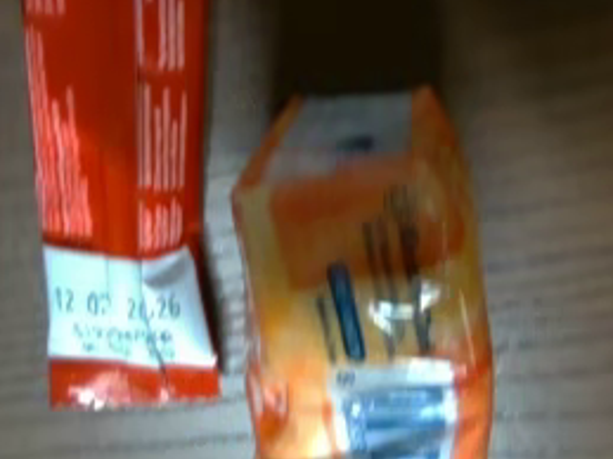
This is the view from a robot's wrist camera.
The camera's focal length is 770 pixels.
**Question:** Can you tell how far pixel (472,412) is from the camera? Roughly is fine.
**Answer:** It's 10cm away.

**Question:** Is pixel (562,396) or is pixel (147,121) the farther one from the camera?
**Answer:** I think pixel (562,396).

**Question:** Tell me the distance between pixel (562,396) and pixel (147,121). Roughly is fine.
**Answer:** ~10cm

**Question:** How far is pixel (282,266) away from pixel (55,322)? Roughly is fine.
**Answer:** Somewhere around 7cm.

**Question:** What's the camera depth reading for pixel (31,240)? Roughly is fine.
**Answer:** Roughly 15cm.

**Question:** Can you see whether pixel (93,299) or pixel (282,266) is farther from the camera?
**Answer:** Probably pixel (93,299).

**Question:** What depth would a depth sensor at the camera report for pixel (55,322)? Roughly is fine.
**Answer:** 15cm from the camera.

